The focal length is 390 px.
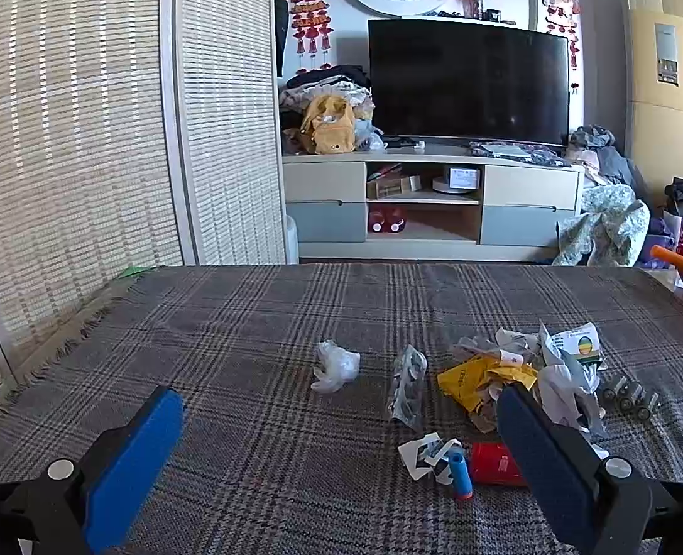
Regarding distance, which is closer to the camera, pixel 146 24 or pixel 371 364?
pixel 371 364

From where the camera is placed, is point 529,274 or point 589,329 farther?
point 529,274

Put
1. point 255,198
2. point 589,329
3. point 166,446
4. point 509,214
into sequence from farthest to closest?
point 509,214 → point 255,198 → point 589,329 → point 166,446

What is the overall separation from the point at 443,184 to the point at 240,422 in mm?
1498

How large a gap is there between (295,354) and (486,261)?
4.623ft

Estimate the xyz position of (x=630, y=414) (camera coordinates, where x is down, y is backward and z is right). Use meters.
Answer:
(0.138, -0.291, 0.291)

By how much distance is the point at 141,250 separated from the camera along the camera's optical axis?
2.351 ft

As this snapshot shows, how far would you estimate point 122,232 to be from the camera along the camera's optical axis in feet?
2.22

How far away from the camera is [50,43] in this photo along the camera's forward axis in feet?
1.44

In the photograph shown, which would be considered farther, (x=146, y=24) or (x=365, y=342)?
(x=146, y=24)

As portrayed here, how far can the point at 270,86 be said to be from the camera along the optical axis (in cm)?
103.8

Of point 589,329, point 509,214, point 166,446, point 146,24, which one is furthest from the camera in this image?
point 509,214

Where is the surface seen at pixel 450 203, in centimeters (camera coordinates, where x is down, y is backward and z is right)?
(-31.4, -158.9, 46.7)

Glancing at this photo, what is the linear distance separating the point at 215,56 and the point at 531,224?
4.594 ft

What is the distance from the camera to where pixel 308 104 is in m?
1.57

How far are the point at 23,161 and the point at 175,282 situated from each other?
0.37 meters

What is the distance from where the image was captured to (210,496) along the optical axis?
0.835 ft

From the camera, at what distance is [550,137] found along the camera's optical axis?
172.1 cm

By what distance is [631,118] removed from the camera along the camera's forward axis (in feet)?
4.80

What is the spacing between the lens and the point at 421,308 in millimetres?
516

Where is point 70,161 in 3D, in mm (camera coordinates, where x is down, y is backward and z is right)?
(-213, -556, -496)

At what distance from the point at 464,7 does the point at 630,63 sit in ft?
3.10

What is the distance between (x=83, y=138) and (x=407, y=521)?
29.56 inches
